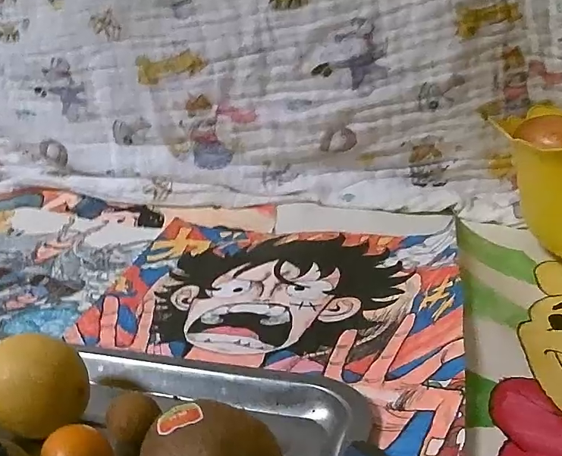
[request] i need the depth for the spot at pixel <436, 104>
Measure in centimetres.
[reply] 51.8 cm
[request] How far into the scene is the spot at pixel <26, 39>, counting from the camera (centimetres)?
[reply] 56.6 cm
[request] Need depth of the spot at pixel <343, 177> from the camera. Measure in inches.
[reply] 22.3 in
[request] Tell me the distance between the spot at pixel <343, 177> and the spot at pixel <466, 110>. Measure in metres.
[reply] 0.142 m
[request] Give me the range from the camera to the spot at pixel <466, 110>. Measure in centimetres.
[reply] 51.4 cm
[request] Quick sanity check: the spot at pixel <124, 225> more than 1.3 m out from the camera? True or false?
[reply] false
